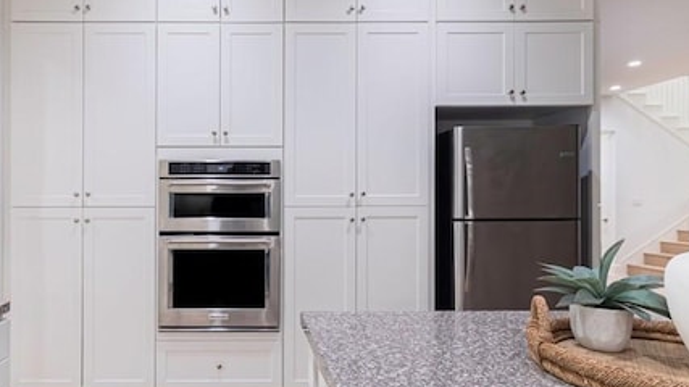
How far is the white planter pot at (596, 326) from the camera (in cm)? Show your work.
Edge pixels: (569, 326), (632, 326)
Real size: about 10.7 cm
Size in the image = 632 - 569 = 63 px
Focal length: about 530 px
Distance from the camera = focal length * real size / size in the image = 530 * 10.7 / 63 = 90.0 cm
